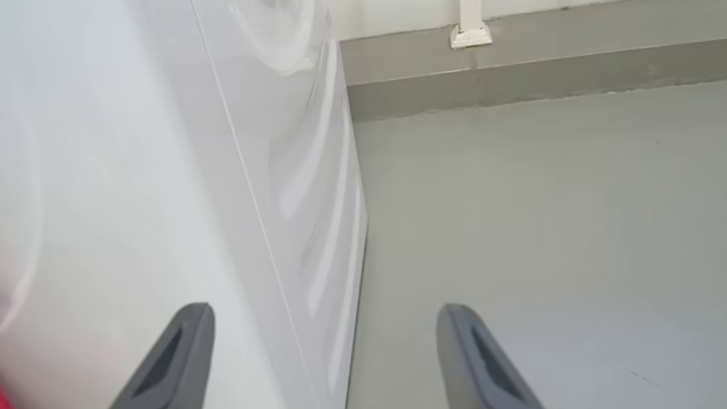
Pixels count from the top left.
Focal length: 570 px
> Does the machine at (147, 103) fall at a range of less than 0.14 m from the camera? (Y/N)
N
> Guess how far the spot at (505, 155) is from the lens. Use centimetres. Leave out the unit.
83.0
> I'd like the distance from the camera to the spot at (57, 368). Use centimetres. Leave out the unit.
32.5
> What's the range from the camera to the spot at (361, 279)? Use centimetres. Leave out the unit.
65.4
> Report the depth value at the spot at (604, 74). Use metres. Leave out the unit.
0.898
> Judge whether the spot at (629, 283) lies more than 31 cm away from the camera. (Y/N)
Y
